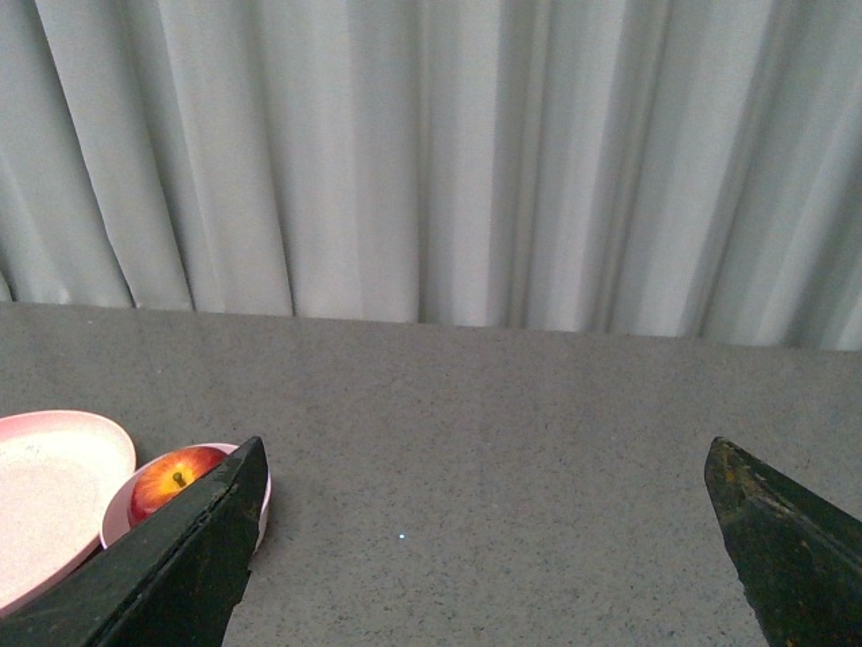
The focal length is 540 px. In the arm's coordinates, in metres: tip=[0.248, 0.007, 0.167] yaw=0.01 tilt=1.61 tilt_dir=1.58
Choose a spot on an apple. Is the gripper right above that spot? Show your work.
Apple: pixel (183, 465)
Going straight down, the gripper lands: below the picture
Error right in the picture ≈ -0.196 m
Error up in the picture ≈ 0.226 m
Picture right, in the arm's axes = (cos(yaw), sin(yaw)) = (cos(0.01), sin(0.01)) = (1.000, 0.010)
Picture up, in the arm's axes = (-sin(yaw), cos(yaw)) = (-0.010, 1.000)
Move = error right * picture right + error up * picture up = -0.196 * (1.000, 0.010) + 0.226 * (-0.010, 1.000) = (-0.198, 0.224) m
New position = tip + move = (0.248, 0.007) + (-0.198, 0.224) = (0.050, 0.231) m
Distance to move = sqrt((-0.198)^2 + 0.224^2) = 0.299 m
Lined up (within 0.02 m)? 0.299 >= 0.02, so no
